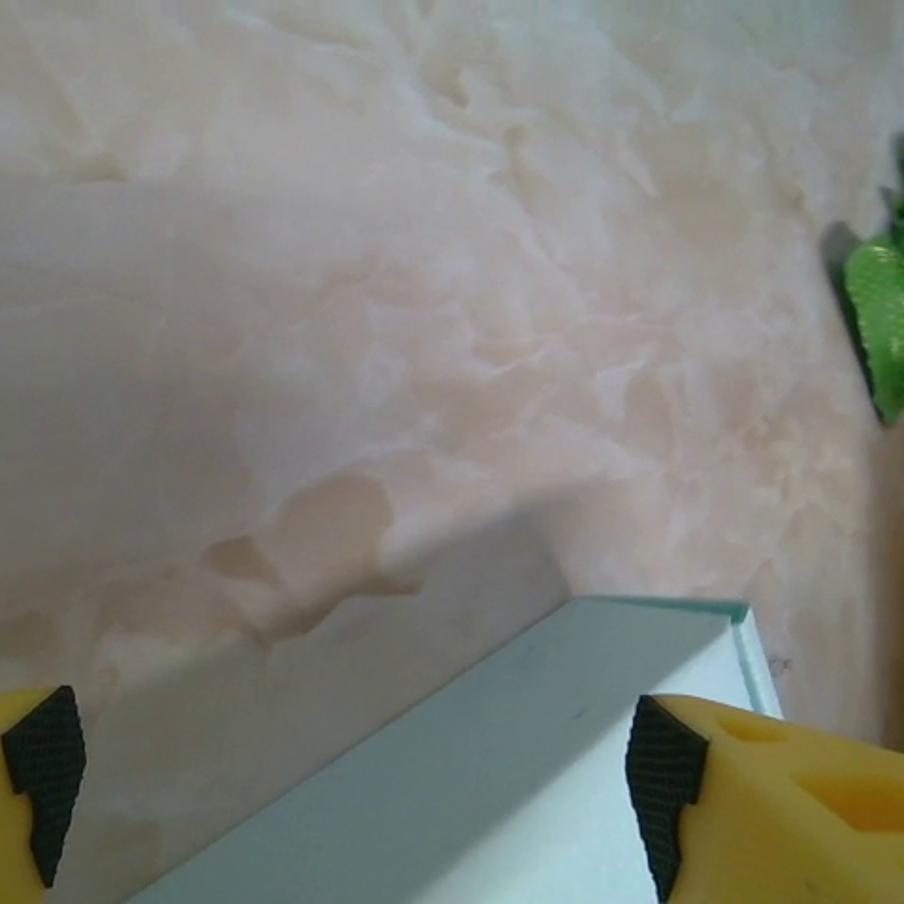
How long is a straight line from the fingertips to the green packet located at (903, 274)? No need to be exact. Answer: 0.27 m
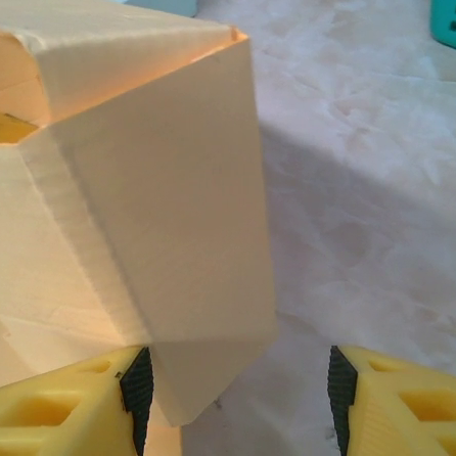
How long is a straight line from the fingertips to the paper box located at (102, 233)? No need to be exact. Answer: 0.05 m
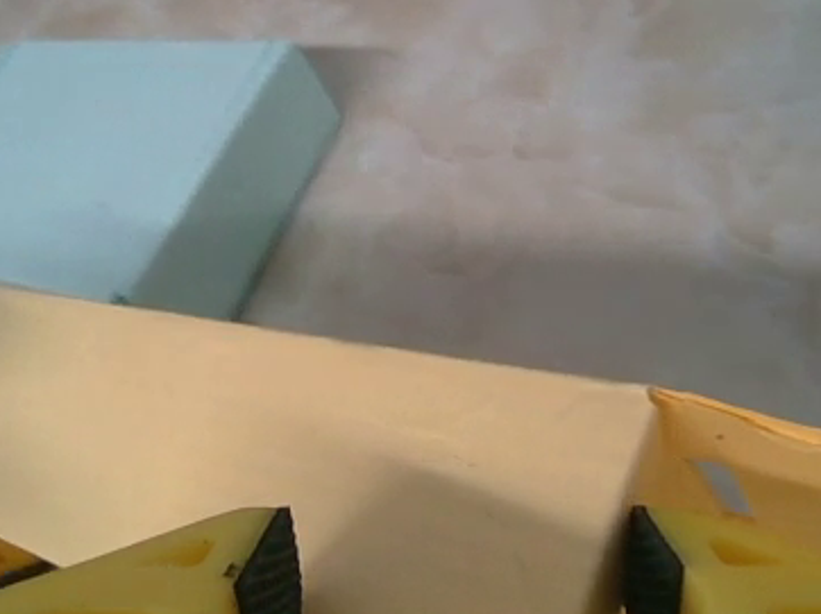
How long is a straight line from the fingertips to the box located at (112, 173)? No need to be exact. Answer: 0.23 m
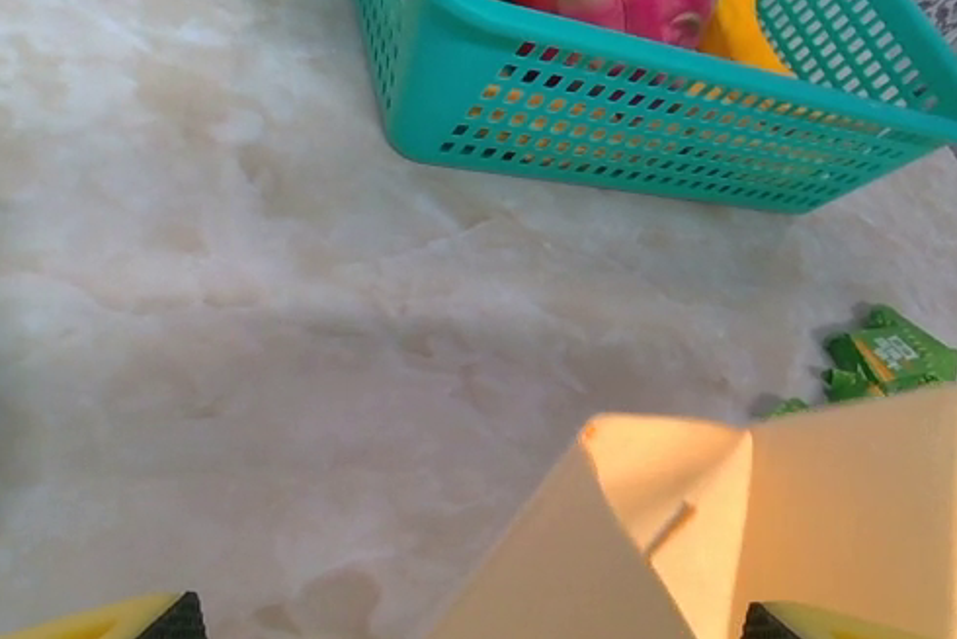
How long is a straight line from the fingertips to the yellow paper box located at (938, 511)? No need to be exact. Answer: 0.07 m
